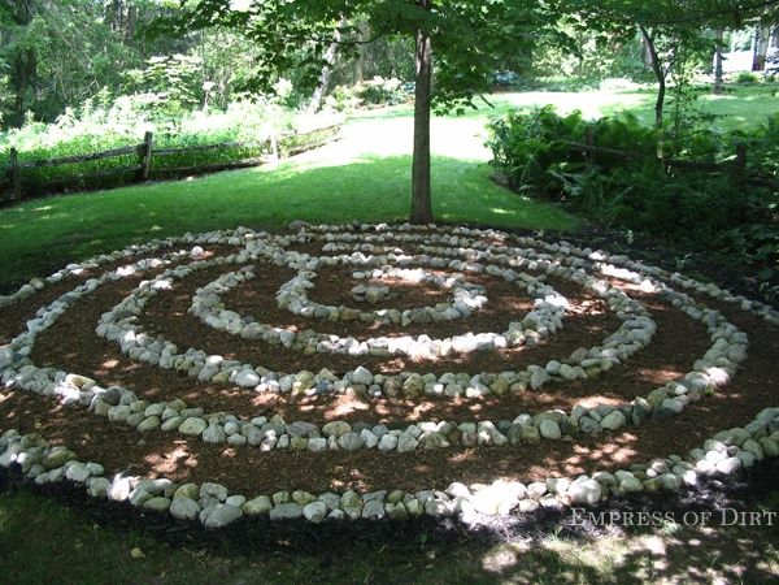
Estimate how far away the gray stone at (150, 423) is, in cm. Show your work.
Endpoints: (137, 427), (160, 421)
Actual size ≈ 16.2 cm
Size in the image = √((160 - 137)² + (427 - 421)²) = 24 px
Focal length ≈ 690 px
Distance = focal length · actual size / size in the image = 690 · 16.2 / 24 = 465.8 cm
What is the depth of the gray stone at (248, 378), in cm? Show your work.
Endpoints: (234, 379), (259, 379)
Actual size ≈ 18.5 cm
Size in the image = 259 - 234 = 25 px
Distance = focal length · actual size / size in the image = 690 · 18.5 / 25 = 510.6 cm
